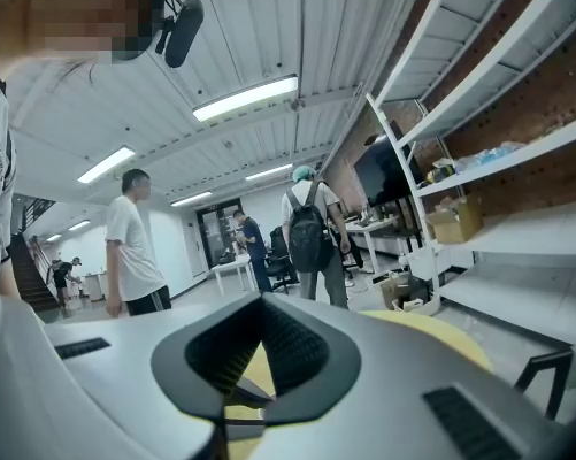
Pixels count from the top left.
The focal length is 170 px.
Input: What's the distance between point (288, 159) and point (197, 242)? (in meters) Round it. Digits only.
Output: 3.4
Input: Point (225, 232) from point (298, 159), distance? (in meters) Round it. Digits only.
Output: 2.6
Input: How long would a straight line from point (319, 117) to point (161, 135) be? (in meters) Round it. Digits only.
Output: 2.5
